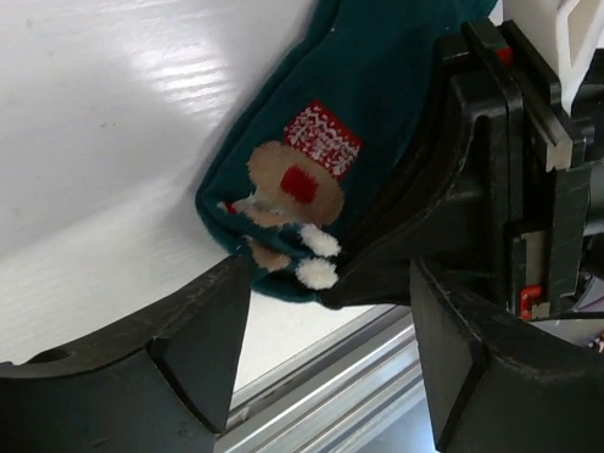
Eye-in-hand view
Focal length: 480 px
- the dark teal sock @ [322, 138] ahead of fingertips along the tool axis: 72 mm.
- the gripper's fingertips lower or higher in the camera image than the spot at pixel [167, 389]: Higher.
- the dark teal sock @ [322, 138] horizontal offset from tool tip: Left 5 mm.
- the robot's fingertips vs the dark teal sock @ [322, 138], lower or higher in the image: Lower.
